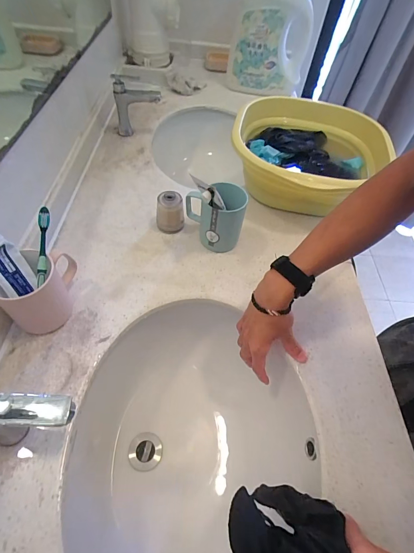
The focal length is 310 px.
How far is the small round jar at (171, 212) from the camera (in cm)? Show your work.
Edges: (170, 190), (170, 234)
True size ~ 8.5 cm
Size in the image = 234 - 190 = 44 px
Depth = focal length * true size / size in the image = 310 * 8.5 / 44 = 59.9 cm
